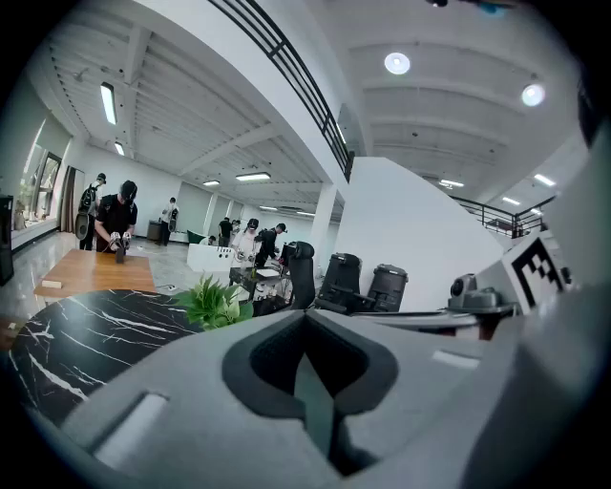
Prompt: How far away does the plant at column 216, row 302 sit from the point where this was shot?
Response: ~363 mm.

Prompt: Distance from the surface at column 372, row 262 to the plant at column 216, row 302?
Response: ~3356 mm.

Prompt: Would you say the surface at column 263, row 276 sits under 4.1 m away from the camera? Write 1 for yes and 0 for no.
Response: 1

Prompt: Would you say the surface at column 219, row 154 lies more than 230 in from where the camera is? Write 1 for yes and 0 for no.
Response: 0

